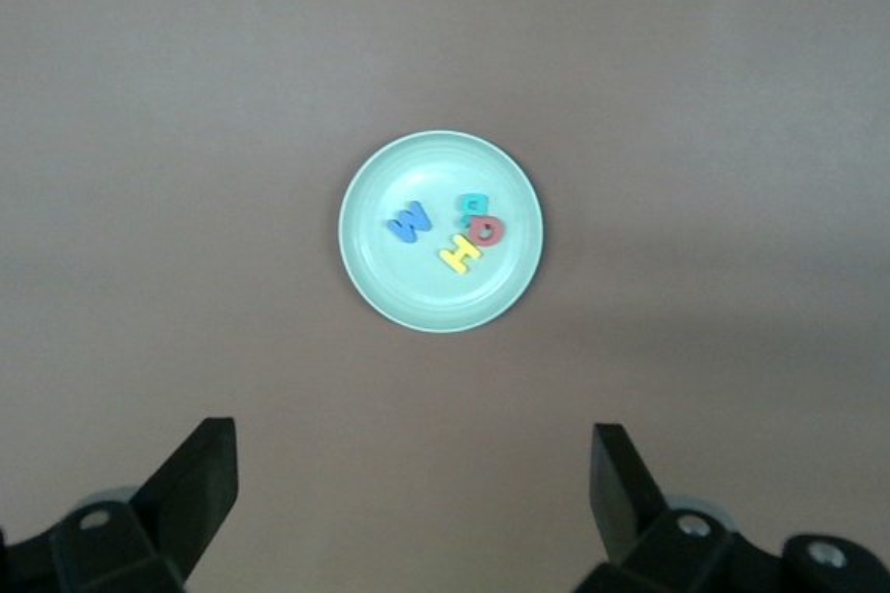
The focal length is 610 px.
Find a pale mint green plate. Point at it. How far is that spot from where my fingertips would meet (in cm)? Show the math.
Where the fingertips would meet: pixel (415, 454), depth ~ 16.4 cm
Pale mint green plate: pixel (433, 168), depth ~ 60.7 cm
Ahead = object depth - fingertip depth = 60.7 - 16.4 = 44.3 cm
Right of the fingertips ~ -0.9 cm
Down from the fingertips ~ -12.0 cm
Total distance = sqrt(ahead**2 + right**2 + down**2) = sqrt(44.3**2 + (-0.9)**2 + (-12.0)**2) = 45.9 cm
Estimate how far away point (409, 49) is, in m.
0.60
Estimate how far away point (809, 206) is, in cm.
61.0
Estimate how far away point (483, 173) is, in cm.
60.4
